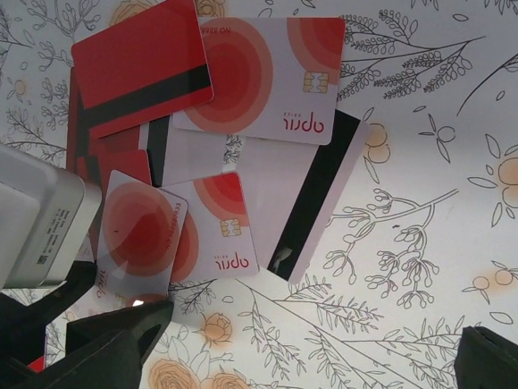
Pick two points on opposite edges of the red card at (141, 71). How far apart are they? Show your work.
Actual size ≈ 5.4 cm
Opposite edges: (124, 21), (157, 117)
Size in pixels = √((157 − 124)² + (117 − 21)²) = 102 px
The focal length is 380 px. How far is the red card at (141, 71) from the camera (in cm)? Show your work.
Distance = focal length × actual size ÷ size in pixels = 380 × 5.4 ÷ 102 = 20.1 cm
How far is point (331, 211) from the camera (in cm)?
17.9
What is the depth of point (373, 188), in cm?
17.0
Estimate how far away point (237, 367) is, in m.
0.214
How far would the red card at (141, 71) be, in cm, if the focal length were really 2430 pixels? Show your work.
Distance = focal length × actual size ÷ size in pixels = 2430 × 5.4 ÷ 102 = 128.6 cm
